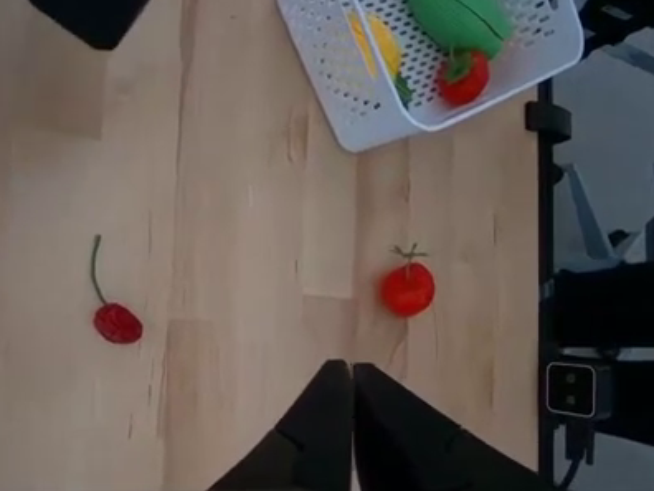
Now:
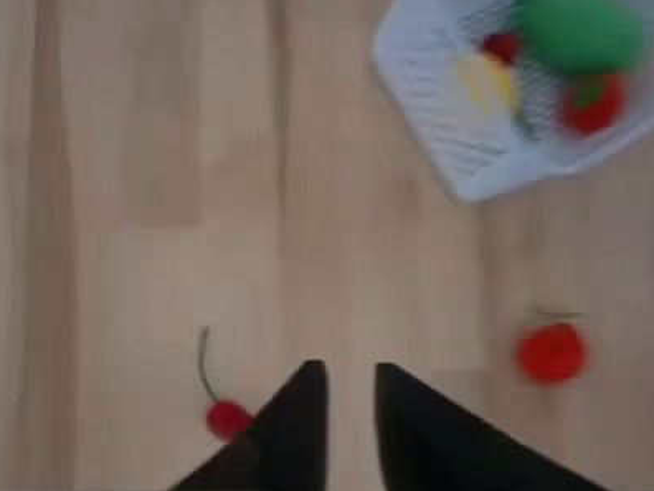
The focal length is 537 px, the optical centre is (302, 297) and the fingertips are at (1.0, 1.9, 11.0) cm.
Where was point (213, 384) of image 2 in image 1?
[103, 287]
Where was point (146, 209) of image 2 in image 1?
[45, 118]
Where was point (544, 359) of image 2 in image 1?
[400, 295]
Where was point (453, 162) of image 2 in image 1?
[339, 112]
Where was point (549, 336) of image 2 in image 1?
[405, 275]
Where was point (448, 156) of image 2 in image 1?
[336, 105]
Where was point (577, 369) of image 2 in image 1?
[425, 305]
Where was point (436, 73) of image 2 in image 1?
[333, 27]
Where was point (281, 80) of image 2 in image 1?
[190, 10]
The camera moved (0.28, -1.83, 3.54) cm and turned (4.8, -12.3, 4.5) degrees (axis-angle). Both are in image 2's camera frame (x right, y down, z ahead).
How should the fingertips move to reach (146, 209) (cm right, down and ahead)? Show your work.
In image 1: (45, 118)
Lens distortion: small, but there's too little parallax to triangulate reliably
Depth by eye ≈ 29.6 cm
Right of the camera = (x - centre x) × depth / focal length = (146 - 302) × 29.6 / 537 = -8.6 cm
Down from the camera = (y - centre y) × depth / focal length = (209 - 297) × 29.6 / 537 = -4.9 cm
From the fingertips = (right, down, depth) - fingertips = (-8.6, -4.9, 29.6) - (1.0, 1.9, 11.0) = (-9.6, -6.8, 18.6) cm
Is that point where the fingertips would close? no
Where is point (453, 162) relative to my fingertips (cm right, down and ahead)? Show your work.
In image 1: (339, 112)
Lens distortion: small, but there's too little parallax to triangulate reliably
Depth by eye ≈ 32.6 cm
Right of the camera = (x - centre x) × depth / focal length = (453 - 302) × 32.6 / 537 = 9.2 cm
Down from the camera = (y - centre y) × depth / focal length = (162 - 297) × 32.6 / 537 = -8.2 cm
From the fingertips = (right, down, depth) - fingertips = (9.2, -8.2, 32.6) - (1.0, 1.9, 11.0) = (8.2, -10.1, 21.6) cm
Is that point where the fingertips would close? no
